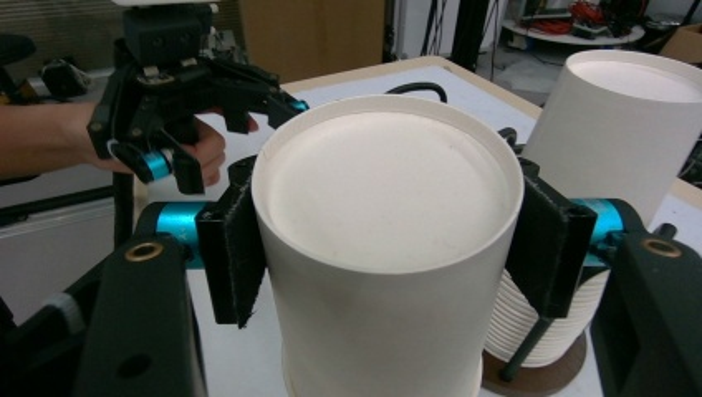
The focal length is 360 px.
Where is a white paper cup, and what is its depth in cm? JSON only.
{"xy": [388, 187], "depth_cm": 8.2}
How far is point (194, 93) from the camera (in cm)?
25.3
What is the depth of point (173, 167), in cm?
19.4
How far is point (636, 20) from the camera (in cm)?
269.1
